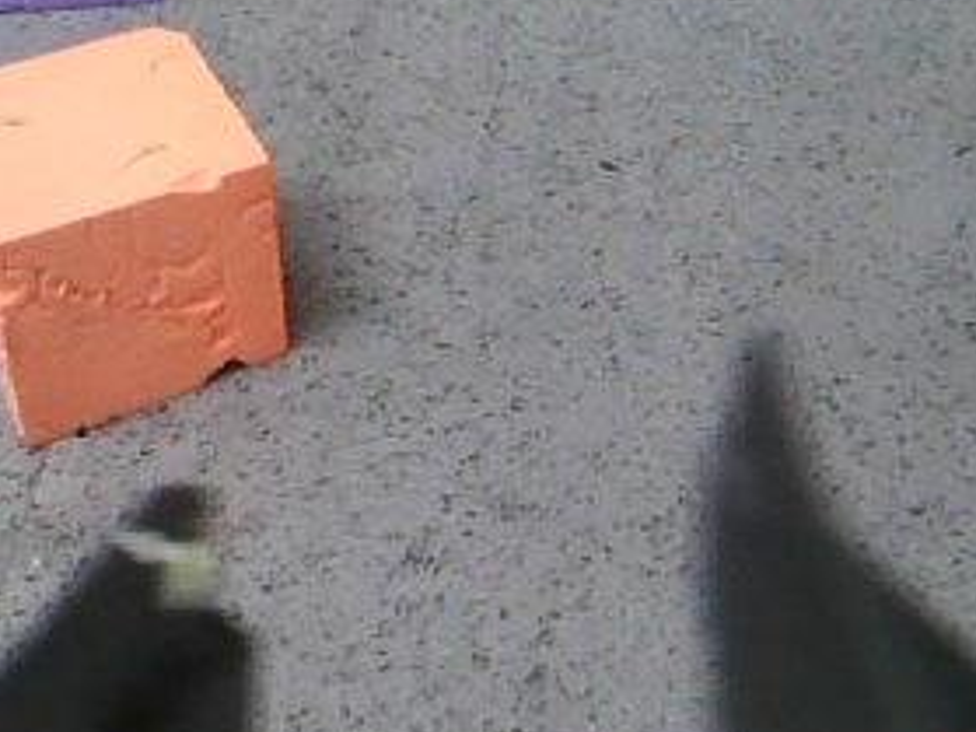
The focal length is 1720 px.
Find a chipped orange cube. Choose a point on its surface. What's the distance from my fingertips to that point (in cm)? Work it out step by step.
Where the fingertips would meet: at (477, 600), depth ≈ 11.7 cm
Chipped orange cube: at (99, 169), depth ≈ 36.1 cm
Forward = object depth − fingertip depth = 36.1 − 11.7 = 24.4 cm
Right of the fingertips ≈ -7.3 cm
Down from the fingertips ≈ -2.3 cm
Straight-line distance = √(forward² + right² + down²) = √(24.4² + (-7.3)² + (-2.3)²) = 25.6 cm
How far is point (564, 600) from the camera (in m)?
0.346
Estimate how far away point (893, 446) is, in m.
0.376
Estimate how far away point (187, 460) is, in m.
0.376
